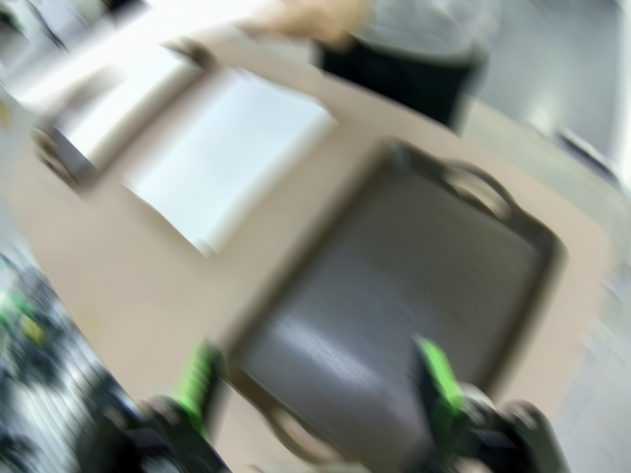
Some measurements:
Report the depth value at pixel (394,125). About 52.4 cm.
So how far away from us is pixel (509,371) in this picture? About 37.5 cm.
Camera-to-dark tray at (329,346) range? About 40.9 cm.
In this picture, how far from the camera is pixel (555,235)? About 39.6 cm.
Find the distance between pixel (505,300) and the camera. About 40.2 cm.
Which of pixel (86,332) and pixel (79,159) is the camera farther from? Pixel (79,159).
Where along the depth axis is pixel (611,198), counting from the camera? About 139.2 cm.
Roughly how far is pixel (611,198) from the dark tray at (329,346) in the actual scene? About 184.8 cm.
